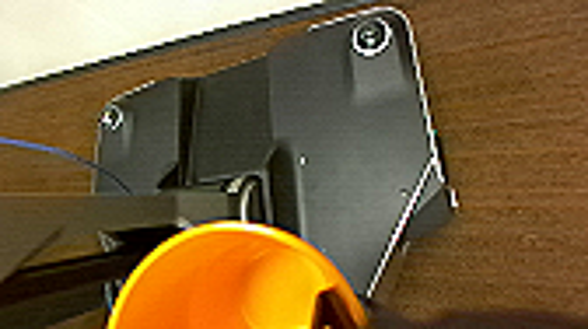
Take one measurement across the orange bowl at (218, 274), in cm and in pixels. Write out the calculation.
Actual size ~ 9.2 cm
Edges: (131, 274), (341, 274)
Size in pixels = 341 - 131 = 210 px
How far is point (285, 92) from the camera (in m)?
0.504
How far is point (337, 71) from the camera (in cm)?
47.7
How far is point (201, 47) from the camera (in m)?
0.808
